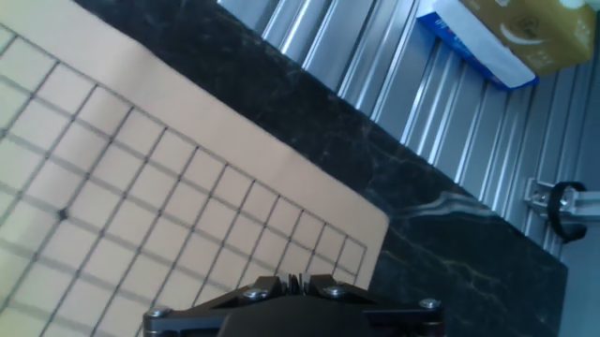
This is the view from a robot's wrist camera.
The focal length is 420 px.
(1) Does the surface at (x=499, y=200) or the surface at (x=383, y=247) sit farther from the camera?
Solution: The surface at (x=499, y=200).
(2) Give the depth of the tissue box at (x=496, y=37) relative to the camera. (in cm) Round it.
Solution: 39 cm.
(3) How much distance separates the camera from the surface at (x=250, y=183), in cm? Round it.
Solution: 29 cm.
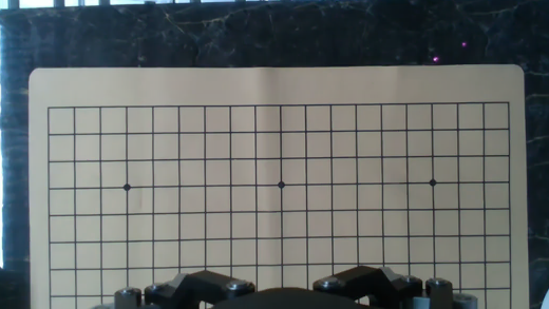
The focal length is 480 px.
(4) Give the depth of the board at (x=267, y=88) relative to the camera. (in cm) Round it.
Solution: 42 cm.
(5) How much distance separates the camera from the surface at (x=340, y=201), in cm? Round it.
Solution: 43 cm.
